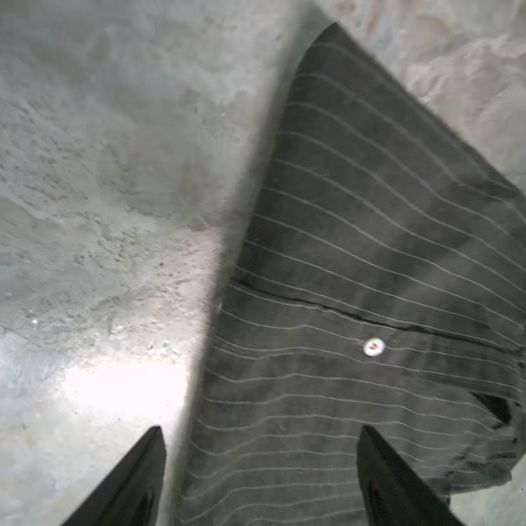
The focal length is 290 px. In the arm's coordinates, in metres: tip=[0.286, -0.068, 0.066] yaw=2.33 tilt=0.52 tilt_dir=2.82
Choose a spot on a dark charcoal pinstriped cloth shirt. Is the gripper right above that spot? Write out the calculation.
Dark charcoal pinstriped cloth shirt: at (396, 245)
Spot straight below the gripper: (209, 360)
Offset right in the picture ≈ 0.101 m
Offset up in the picture ≈ 0.046 m
Picture right, in the arm's axes = (cos(yaw), sin(yaw)) = (cos(2.33), sin(2.33)) = (-0.688, 0.725)
Picture up, in the arm's axes = (-sin(yaw), cos(yaw)) = (-0.725, -0.688)
Move = offset right * picture right + offset up * picture up = 0.101 * (-0.688, 0.725) + 0.046 * (-0.725, -0.688) = (-0.103, 0.042) m
Goal = tip + move = (0.286, -0.068) + (-0.103, 0.042) = (0.183, -0.026) m
Distance to move = sqrt((-0.103)^2 + 0.042^2) = 0.111 m
Lined up (within 0.02 m)? 0.111 >= 0.02, so no
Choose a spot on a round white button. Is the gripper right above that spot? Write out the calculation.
Round white button: at (373, 347)
Spot straight below the gripper: (209, 360)
Offset right in the picture ≈ 0.093 m
Offset up in the picture ≈ -0.010 m (as if seen from straight overhead; perspective puts the point's pixel above the landing spot)
Picture right, in the arm's axes = (cos(yaw), sin(yaw)) = (cos(2.33), sin(2.33)) = (-0.688, 0.725)
Picture up, in the arm's axes = (-sin(yaw), cos(yaw)) = (-0.725, -0.688)
Move = offset right * picture right + offset up * picture up = 0.093 * (-0.688, 0.725) + (-0.010) * (-0.725, -0.688) = (-0.057, 0.074) m
Goal = tip + move = (0.286, -0.068) + (-0.057, 0.074) = (0.229, 0.006) m
Distance to move = sqrt((-0.057)^2 + 0.074^2) = 0.093 m
Lined up (within 0.02 m)? 0.093 >= 0.02, so no
